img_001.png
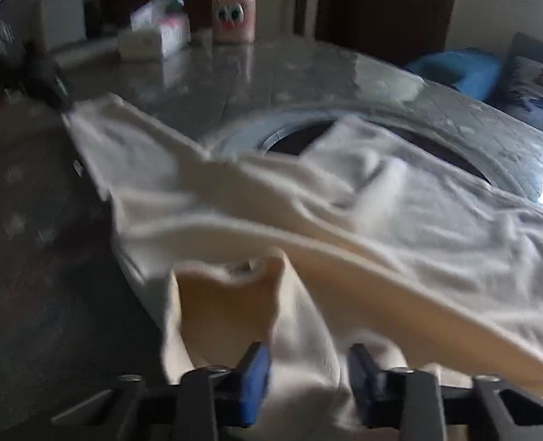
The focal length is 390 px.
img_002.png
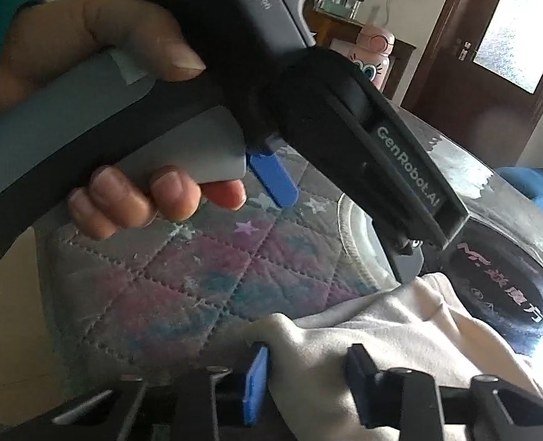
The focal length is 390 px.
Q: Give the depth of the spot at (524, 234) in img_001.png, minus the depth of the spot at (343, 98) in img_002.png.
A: 6.1 inches
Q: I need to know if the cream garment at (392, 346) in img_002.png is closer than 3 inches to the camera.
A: no
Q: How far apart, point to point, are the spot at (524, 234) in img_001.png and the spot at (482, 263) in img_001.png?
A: 2.7 inches
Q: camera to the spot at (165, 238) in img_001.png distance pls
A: 8.4 inches
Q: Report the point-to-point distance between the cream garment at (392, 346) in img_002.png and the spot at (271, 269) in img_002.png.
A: 4.0 inches
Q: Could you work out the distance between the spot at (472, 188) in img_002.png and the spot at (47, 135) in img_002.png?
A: 20.9 inches
